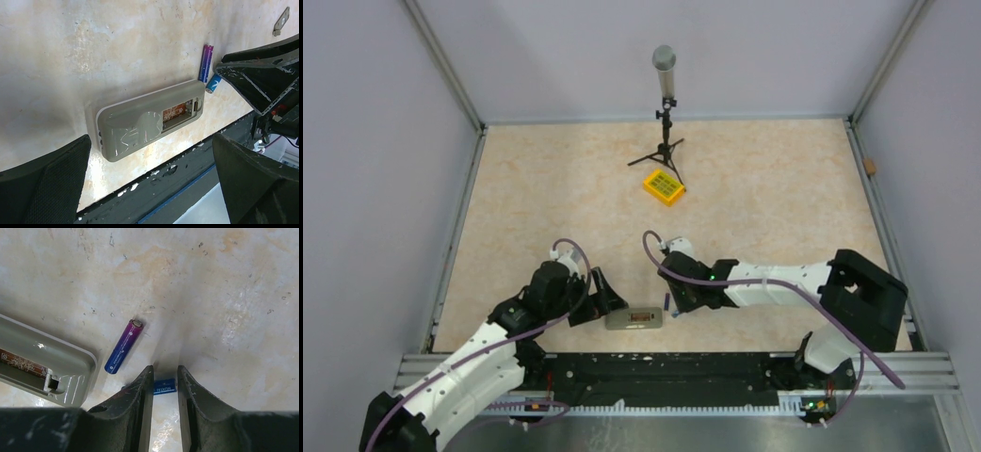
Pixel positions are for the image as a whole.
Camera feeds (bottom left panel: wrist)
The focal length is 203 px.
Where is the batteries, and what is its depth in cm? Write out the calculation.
Position in the image: (123, 346)
Edges: (107, 372), (138, 320)
Apparent size = √((138 - 107)² + (372 - 320)²) = 61 px
Physical size ≈ 4.4 cm
Depth = focal length × physical size / apparent size = 203 × 4.4 / 61 = 14.6 cm
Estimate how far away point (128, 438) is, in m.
0.061
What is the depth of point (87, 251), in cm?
12.6
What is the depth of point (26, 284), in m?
0.137
